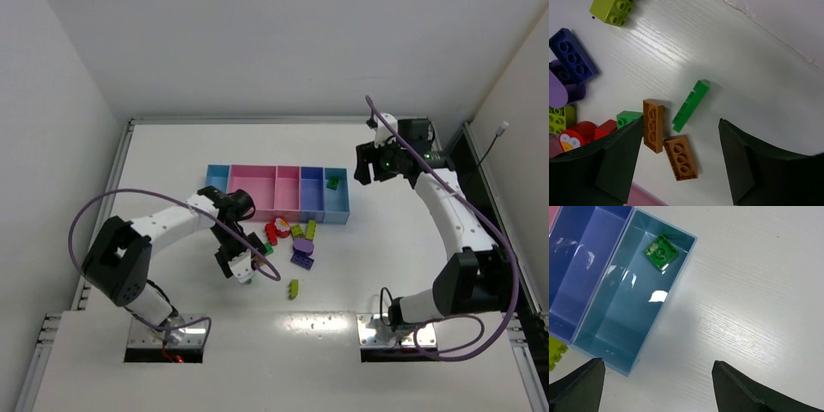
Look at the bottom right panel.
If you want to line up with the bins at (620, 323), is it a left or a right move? left
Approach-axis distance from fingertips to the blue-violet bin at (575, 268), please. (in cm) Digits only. 21.1
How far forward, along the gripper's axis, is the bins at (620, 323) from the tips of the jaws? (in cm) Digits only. 15.4
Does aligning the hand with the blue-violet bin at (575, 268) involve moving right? Nope
